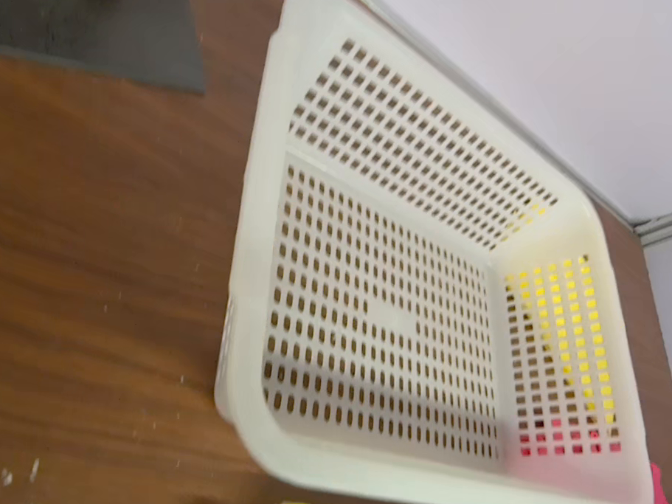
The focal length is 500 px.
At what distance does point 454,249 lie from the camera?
0.472 metres

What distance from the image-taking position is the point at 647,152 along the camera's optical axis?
0.720 meters

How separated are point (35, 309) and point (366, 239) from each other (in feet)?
0.785

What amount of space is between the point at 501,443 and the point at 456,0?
17.14 inches

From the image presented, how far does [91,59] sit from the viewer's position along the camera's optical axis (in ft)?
0.979

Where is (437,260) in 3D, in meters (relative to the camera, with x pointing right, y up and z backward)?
(0.093, -0.008, -0.453)

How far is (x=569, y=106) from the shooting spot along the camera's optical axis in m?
0.664

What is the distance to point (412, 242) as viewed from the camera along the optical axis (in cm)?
44.0

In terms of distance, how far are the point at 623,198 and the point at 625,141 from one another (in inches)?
5.47

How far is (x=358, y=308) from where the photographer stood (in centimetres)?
37.5

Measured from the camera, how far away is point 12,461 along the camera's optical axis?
22.2cm

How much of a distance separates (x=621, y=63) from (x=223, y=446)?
61.0cm

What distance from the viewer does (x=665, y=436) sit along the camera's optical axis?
670mm

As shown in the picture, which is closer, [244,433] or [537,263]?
[244,433]

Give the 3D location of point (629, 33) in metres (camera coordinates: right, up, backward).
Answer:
(0.339, 0.235, -0.563)

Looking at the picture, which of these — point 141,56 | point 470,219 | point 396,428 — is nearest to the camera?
point 141,56

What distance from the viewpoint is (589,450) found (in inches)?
15.02

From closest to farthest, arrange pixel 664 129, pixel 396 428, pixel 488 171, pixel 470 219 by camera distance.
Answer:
1. pixel 396 428
2. pixel 488 171
3. pixel 470 219
4. pixel 664 129

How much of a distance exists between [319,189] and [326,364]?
130 millimetres

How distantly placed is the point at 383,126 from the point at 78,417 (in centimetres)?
25.6

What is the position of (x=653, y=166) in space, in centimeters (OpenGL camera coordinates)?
(48.5, 12.2, -74.6)

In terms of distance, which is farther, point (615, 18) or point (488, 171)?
point (615, 18)

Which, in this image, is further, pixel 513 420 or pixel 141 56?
pixel 513 420
